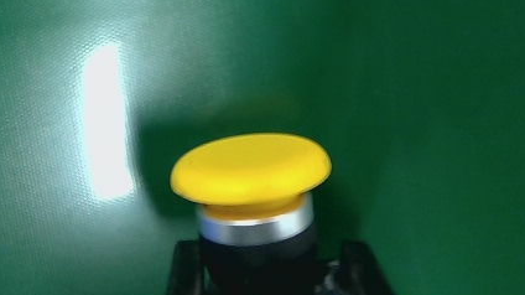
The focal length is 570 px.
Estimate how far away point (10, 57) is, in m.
0.171
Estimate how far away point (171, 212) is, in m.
0.177
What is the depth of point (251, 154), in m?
0.153
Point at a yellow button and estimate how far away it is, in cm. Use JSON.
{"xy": [248, 174], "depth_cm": 14.2}
